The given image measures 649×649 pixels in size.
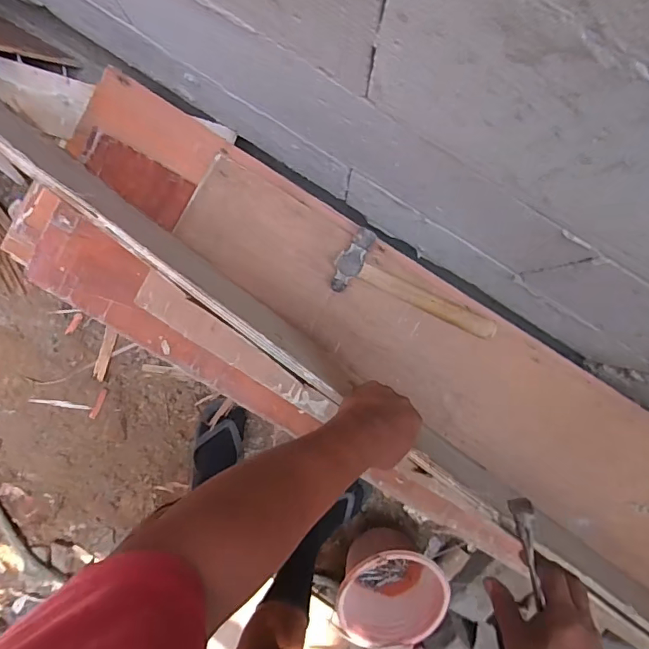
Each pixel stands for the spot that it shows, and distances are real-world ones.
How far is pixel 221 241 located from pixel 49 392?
0.661 m

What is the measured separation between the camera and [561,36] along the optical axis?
0.233 m

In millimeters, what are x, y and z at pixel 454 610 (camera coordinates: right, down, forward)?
(327, 720, 1162)

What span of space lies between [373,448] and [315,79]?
35.5 centimetres

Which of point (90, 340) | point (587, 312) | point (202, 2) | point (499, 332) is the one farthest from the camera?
point (90, 340)

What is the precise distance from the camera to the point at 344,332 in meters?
0.827

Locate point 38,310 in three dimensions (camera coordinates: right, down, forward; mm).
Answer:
(-683, -33, 1111)

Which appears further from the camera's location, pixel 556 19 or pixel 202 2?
pixel 202 2

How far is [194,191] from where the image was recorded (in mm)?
836

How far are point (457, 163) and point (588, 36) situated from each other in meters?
0.213

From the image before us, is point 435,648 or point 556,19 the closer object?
point 556,19

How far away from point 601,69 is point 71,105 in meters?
0.921

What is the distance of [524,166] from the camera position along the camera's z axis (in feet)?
1.215

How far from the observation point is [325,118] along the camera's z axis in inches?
20.83

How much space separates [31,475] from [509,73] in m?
1.375

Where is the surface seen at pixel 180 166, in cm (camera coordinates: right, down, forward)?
(-25.7, -28.2, 83.7)

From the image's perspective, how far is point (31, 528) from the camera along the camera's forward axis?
3.965 ft

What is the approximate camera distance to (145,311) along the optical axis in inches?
34.11

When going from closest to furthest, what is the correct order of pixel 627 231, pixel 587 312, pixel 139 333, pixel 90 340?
1. pixel 627 231
2. pixel 587 312
3. pixel 139 333
4. pixel 90 340

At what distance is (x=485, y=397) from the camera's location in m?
0.840

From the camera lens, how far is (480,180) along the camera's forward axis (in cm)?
43.9

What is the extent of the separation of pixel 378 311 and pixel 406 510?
2.161 feet

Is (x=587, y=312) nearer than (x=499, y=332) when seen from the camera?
Yes
